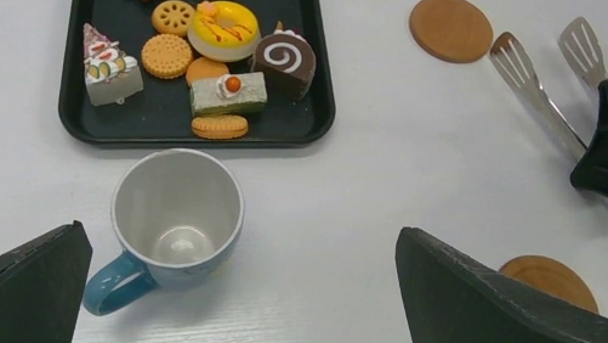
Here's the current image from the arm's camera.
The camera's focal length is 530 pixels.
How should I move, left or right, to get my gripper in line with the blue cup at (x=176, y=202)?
Left.
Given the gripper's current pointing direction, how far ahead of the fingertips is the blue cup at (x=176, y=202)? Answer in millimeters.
148mm.
